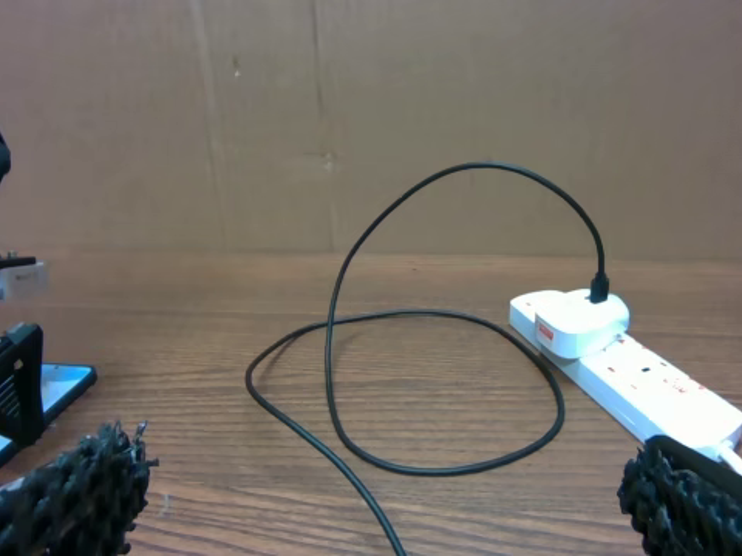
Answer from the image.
How far away from the fingertips is the socket at (634, 371)?

Approximately 320 millimetres.

